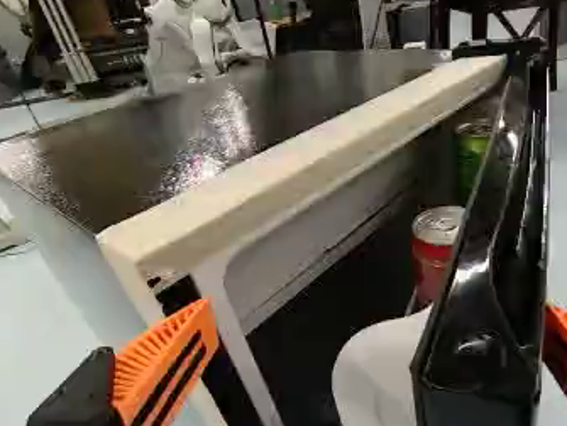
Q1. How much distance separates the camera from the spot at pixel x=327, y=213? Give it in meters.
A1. Approx. 0.405 m

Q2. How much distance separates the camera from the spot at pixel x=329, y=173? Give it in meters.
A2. Approx. 0.279 m

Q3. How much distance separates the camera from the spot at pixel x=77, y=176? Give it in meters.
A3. Approx. 0.345 m

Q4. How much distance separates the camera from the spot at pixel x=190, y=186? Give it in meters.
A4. Approx. 0.280 m

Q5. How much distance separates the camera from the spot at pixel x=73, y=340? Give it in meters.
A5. Approx. 1.519 m

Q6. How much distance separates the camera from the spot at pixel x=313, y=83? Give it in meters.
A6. Approx. 0.472 m

